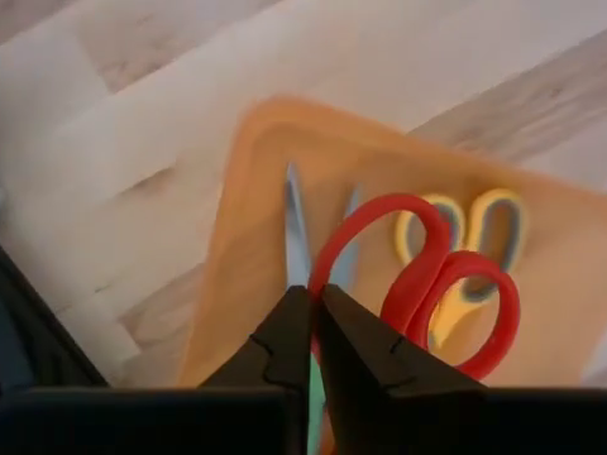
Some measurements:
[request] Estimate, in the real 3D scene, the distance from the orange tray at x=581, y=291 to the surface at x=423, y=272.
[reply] 23.6 centimeters.
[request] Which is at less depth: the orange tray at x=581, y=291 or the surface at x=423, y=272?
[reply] The surface at x=423, y=272.
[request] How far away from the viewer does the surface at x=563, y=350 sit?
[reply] 30.3 centimeters.
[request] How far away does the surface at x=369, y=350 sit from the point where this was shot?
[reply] 7.0 centimeters.
